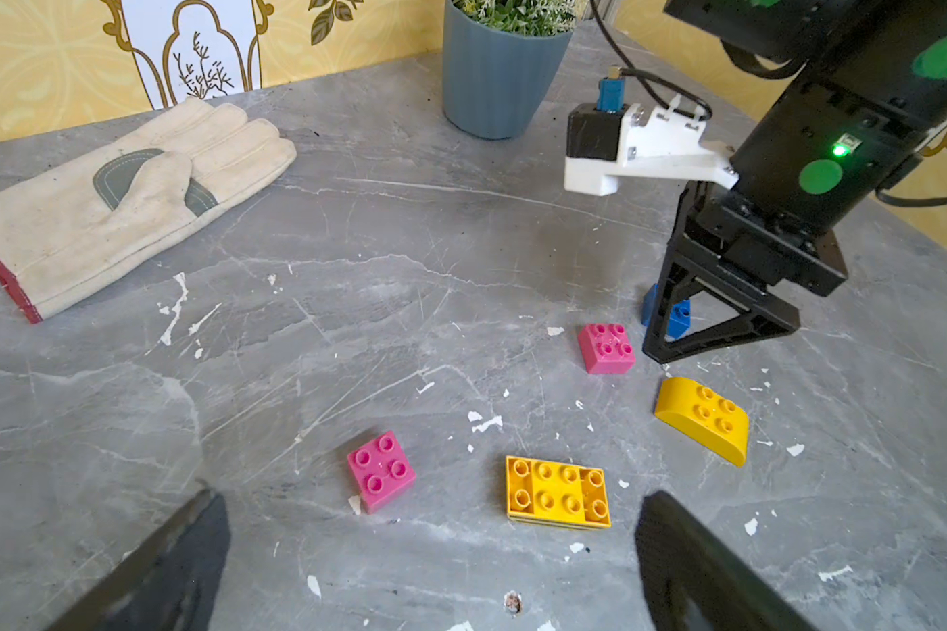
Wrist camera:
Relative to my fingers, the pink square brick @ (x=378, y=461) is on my left.
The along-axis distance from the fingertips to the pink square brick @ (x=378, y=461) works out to 129 mm.
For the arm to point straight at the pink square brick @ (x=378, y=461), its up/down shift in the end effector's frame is 137 mm down.
